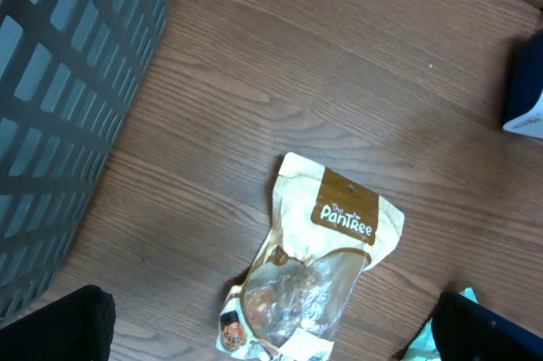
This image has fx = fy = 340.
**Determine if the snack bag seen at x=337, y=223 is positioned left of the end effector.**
No

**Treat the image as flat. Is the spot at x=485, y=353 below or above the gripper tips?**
Below

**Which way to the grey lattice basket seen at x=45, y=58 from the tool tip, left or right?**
Left

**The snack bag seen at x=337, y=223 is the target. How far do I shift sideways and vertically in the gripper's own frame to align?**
6.6 cm right / 10.6 cm down

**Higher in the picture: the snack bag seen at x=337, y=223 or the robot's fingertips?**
The snack bag seen at x=337, y=223

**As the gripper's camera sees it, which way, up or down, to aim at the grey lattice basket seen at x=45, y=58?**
Up

